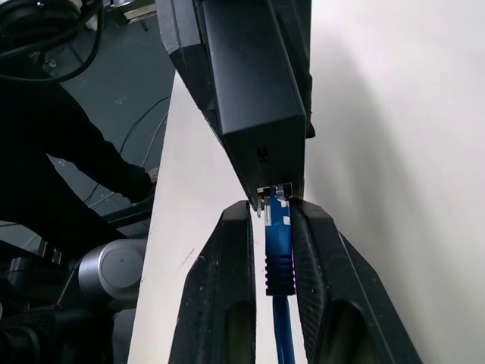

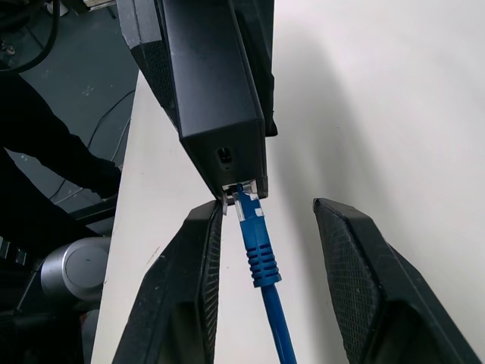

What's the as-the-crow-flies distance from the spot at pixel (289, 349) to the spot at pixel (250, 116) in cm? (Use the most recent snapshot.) Looks like 6.5 centimetres.
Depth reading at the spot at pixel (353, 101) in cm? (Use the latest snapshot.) That's 22.2 centimetres.
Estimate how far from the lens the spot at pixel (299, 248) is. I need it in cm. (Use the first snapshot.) It's roughly 7.6 centimetres from the lens.
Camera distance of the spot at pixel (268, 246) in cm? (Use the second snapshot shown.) Approximately 9.6 centimetres.
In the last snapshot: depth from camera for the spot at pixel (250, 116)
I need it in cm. Depth: 7.0 centimetres.
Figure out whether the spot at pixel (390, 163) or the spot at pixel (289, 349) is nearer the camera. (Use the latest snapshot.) The spot at pixel (289, 349) is closest.
